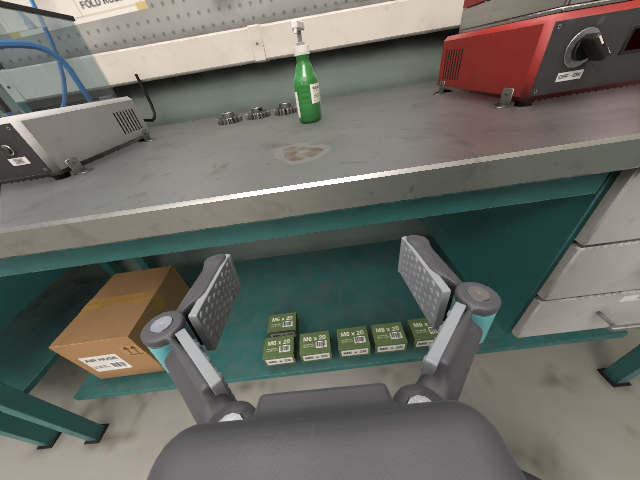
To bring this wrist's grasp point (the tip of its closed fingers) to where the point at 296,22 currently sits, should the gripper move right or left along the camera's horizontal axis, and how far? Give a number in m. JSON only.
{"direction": "left", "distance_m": 0.039}

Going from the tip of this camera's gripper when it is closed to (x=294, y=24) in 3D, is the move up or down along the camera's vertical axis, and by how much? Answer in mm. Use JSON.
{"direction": "up", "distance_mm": 388}

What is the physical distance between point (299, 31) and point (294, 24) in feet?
0.115

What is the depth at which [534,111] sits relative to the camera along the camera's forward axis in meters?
0.345

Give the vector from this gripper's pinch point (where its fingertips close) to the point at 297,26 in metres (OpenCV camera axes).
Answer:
(-0.038, -0.386, 0.265)

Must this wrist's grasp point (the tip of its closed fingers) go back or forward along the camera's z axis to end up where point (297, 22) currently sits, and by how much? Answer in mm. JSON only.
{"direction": "forward", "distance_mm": 263}

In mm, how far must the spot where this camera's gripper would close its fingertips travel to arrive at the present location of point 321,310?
811

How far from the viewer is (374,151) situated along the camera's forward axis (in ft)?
0.983

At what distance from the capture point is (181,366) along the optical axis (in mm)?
80

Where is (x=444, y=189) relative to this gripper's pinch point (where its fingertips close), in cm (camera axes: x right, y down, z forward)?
(14.1, -6.9, 12.2)

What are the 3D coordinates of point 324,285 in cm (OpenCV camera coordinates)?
(2.0, 19.9, 100.2)

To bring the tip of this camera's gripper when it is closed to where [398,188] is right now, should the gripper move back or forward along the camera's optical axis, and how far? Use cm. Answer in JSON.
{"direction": "forward", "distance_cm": 11.8}

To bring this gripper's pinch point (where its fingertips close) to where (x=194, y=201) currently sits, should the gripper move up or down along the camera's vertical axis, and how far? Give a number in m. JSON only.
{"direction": "up", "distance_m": 0.055}

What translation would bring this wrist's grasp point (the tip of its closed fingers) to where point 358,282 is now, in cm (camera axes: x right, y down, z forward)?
(16.8, 17.1, 85.4)

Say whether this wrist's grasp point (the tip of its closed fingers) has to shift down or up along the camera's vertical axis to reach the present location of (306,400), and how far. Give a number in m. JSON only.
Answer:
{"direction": "down", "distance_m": 0.026}

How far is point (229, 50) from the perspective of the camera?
0.678 m

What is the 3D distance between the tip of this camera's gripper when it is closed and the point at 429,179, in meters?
0.183

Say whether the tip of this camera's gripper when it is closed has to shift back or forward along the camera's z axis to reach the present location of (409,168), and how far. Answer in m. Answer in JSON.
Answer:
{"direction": "forward", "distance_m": 0.108}
